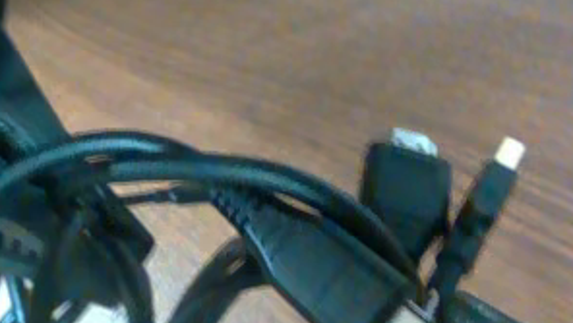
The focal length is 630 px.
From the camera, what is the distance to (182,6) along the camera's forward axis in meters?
0.573

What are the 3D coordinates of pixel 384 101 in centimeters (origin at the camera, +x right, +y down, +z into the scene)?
(6.2, -4.1, 43.4)

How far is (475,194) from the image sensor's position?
14.5 cm

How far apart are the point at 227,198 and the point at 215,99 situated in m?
0.376

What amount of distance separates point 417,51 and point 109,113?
0.846ft

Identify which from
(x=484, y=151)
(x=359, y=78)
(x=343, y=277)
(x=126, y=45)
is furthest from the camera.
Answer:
(x=126, y=45)

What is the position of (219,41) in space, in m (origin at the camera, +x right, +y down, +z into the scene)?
(-0.056, -0.101, 0.526)

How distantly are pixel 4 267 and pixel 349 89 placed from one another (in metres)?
0.320

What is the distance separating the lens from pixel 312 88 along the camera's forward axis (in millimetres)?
463

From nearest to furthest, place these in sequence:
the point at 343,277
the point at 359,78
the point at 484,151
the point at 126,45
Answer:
the point at 343,277 → the point at 484,151 → the point at 359,78 → the point at 126,45

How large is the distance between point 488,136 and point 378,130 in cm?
6.5

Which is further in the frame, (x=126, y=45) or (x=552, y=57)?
(x=126, y=45)

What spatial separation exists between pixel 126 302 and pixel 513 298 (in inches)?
9.62

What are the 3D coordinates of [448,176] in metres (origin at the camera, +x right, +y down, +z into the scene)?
(0.035, 0.003, 0.153)

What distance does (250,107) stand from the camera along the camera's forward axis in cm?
47.5

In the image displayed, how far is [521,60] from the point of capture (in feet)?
1.356

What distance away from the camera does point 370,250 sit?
0.118 metres

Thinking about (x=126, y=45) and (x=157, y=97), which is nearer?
(x=157, y=97)

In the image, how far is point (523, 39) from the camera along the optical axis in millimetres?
420

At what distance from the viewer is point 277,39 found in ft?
1.648

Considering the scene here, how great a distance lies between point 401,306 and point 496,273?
10.18 inches

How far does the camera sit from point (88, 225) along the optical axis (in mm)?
153

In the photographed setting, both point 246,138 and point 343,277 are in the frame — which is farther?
point 246,138
